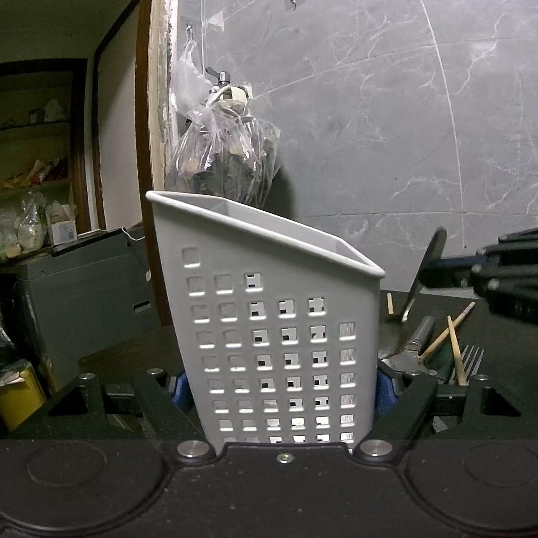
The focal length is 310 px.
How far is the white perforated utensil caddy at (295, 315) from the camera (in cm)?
10.6
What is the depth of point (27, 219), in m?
1.30
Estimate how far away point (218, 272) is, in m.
0.10
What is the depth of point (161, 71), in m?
0.66
